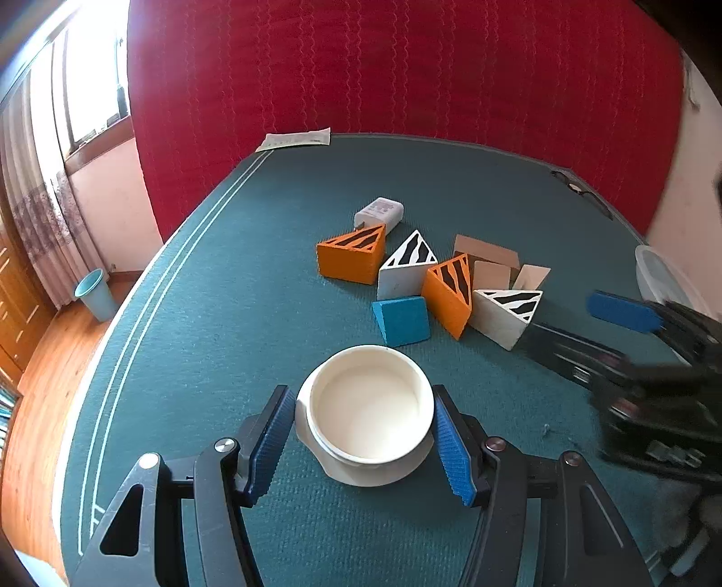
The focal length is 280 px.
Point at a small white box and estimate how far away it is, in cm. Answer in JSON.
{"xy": [378, 212], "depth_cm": 23.0}
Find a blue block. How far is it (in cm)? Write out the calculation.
Position in the image: (401, 318)
Endpoints: (378, 325), (428, 316)
Span in pixels = √((428 - 378)² + (325 - 316)²) = 51 px
Actual span ≈ 3.2 cm
Depth = focal length · actual span / span in pixels = 280 · 3.2 / 51 = 17.6 cm
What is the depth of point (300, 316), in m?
0.183
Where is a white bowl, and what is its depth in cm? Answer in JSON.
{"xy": [368, 406], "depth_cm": 11.2}
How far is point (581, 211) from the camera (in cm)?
33.5
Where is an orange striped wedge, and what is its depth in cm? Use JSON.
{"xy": [352, 259], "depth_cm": 18.9}
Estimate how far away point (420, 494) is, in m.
0.113
